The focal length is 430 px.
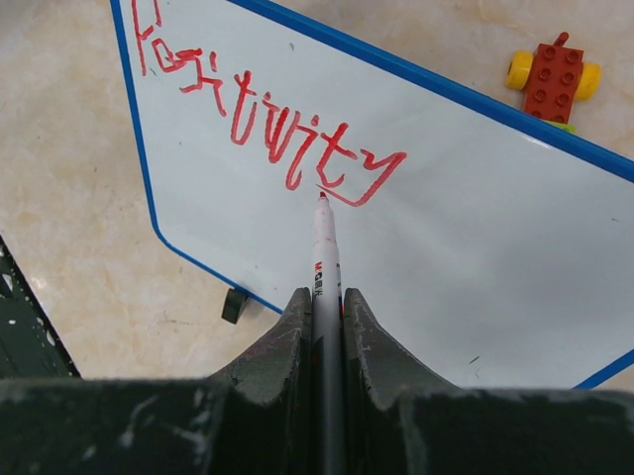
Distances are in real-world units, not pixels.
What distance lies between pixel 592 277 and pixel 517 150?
0.071 m

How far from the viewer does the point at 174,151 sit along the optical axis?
26.3cm

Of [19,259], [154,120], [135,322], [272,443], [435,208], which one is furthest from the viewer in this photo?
[19,259]

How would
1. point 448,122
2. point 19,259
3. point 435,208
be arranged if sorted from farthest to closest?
point 19,259 > point 435,208 > point 448,122

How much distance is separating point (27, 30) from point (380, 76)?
412mm

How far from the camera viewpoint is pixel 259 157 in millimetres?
226

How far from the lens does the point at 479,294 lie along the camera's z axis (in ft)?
0.696

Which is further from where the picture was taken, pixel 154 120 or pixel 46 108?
pixel 46 108

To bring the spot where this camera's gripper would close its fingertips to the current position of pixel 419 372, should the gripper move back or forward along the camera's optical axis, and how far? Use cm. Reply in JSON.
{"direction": "back", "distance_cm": 7.1}

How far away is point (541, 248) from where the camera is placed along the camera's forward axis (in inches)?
7.15

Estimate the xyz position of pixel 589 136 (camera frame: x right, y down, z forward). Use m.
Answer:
(0.211, -0.079, 0.317)

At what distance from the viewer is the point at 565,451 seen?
30mm

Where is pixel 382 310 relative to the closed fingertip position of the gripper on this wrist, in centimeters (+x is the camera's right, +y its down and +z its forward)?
(3.3, 2.1, 9.7)

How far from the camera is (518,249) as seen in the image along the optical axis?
0.186m

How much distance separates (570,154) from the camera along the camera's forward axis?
0.151m

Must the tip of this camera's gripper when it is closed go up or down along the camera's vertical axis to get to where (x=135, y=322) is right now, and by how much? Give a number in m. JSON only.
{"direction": "down", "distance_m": 0.050}

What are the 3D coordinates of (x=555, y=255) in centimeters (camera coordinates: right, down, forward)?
(10.5, 0.8, 18.1)

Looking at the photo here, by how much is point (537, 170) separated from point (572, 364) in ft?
0.383

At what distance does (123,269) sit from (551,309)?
0.332 m

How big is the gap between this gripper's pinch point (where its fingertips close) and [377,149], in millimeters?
72

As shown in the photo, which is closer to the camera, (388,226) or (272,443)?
(272,443)

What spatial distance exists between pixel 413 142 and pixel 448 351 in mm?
135

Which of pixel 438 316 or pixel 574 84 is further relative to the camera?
pixel 574 84

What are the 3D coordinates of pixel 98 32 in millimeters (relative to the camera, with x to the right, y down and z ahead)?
(-199, -188, 402)

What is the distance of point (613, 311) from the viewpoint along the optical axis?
18.4 cm

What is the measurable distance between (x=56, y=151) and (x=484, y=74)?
378mm

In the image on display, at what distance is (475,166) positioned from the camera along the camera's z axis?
0.544ft
